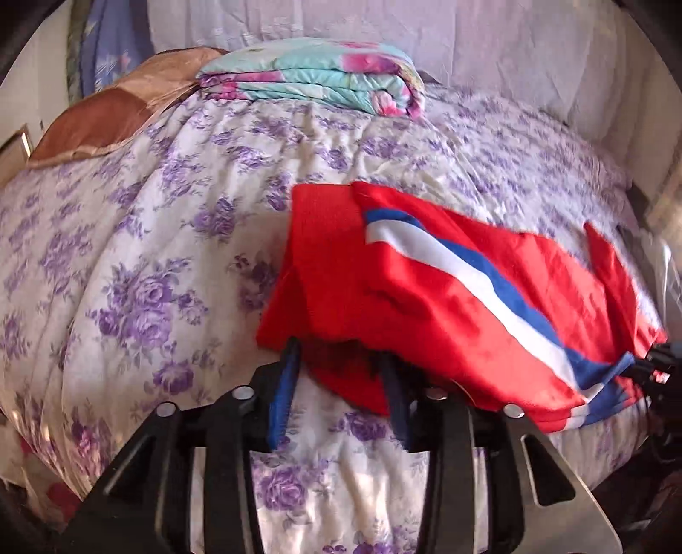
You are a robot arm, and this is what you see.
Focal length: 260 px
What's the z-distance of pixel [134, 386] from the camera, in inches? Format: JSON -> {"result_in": 3.7}
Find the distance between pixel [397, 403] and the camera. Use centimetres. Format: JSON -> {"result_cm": 7.9}
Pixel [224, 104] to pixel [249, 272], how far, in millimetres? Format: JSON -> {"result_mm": 376}
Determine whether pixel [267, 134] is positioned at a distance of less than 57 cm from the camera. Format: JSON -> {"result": true}
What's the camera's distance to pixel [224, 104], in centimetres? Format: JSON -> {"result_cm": 33.9}
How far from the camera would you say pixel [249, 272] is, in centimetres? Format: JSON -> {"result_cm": 15.1}
